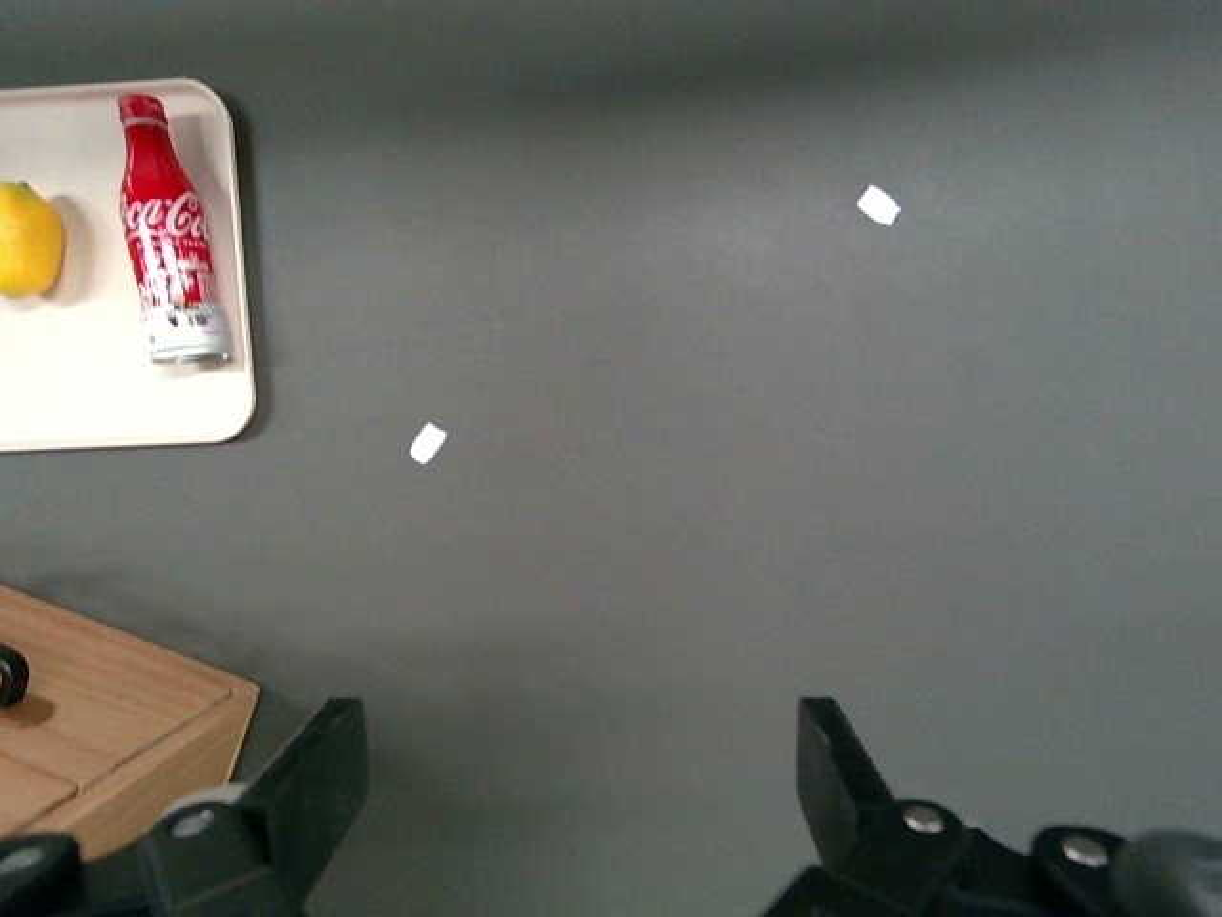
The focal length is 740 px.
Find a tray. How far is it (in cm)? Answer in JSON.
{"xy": [115, 411], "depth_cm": 56.6}
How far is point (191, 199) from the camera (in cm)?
52.5
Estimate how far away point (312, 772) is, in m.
0.12
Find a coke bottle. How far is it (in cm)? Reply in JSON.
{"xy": [167, 226], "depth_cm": 50.9}
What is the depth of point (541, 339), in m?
0.55
